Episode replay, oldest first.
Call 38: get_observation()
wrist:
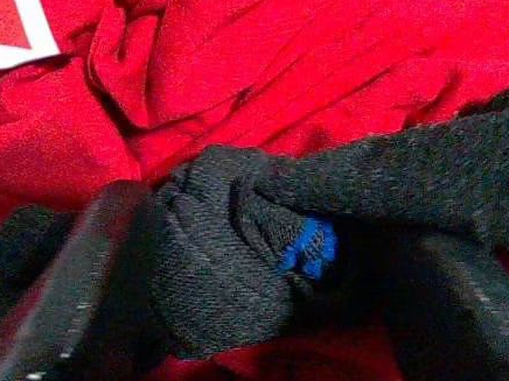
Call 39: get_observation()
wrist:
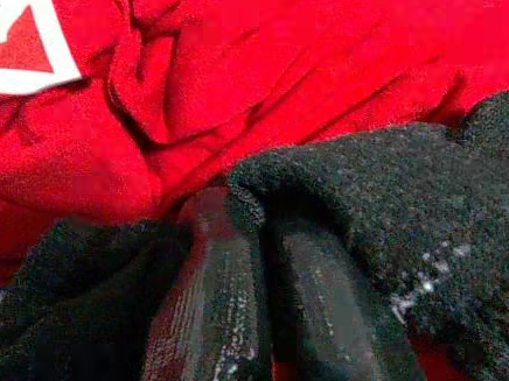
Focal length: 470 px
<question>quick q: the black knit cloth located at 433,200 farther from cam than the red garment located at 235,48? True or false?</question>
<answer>False.</answer>
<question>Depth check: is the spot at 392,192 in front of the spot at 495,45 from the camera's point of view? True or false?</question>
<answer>True.</answer>
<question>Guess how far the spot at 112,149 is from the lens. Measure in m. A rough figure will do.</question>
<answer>~0.13 m.</answer>
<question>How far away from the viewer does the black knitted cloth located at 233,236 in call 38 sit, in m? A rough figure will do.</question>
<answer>~0.10 m.</answer>
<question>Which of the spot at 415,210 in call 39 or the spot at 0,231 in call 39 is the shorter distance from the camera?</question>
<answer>The spot at 415,210 in call 39.</answer>
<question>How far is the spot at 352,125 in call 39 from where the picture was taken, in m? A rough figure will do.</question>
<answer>~0.13 m.</answer>
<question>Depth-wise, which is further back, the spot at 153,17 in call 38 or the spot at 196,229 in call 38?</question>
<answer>The spot at 153,17 in call 38.</answer>
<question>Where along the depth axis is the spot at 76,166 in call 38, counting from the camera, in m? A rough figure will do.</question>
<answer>~0.12 m.</answer>
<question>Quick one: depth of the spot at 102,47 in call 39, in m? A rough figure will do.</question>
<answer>~0.13 m.</answer>
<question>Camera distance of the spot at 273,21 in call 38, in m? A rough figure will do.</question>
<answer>~0.12 m.</answer>
